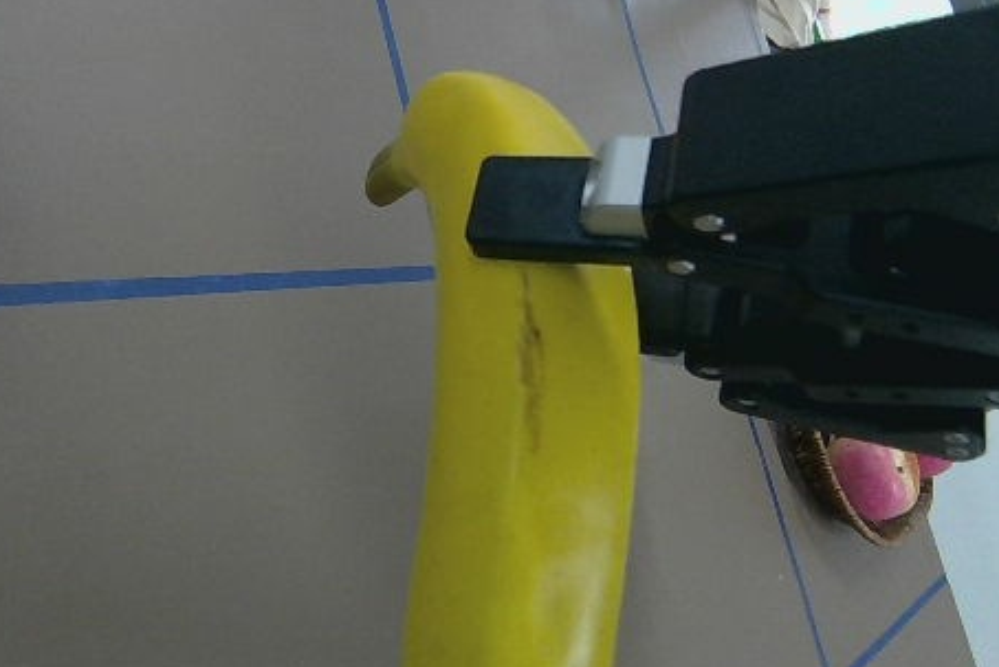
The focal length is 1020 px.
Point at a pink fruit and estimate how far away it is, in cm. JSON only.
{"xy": [876, 476], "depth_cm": 96.8}
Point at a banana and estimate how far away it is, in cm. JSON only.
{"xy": [535, 571], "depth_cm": 22.4}
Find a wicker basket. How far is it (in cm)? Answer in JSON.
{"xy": [828, 498], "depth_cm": 98.1}
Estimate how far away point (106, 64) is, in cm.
53.9
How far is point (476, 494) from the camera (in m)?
0.232
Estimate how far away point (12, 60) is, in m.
0.498
